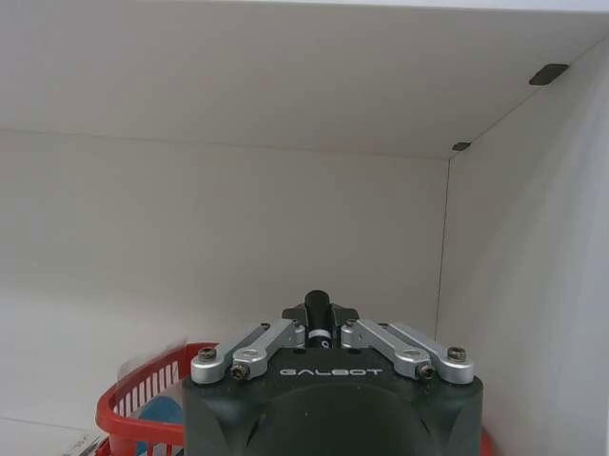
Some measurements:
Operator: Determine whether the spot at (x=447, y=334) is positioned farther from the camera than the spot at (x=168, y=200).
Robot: nope
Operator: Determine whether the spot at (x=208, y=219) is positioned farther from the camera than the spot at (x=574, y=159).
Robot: yep
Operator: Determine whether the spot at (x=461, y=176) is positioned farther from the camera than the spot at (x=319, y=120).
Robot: yep
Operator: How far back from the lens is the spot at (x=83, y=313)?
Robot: 40.8 cm
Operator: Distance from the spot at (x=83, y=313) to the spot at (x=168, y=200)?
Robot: 15.7 cm
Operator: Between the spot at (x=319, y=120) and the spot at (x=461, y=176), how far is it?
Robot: 14.6 cm
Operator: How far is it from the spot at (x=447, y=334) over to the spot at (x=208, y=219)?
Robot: 26.5 cm
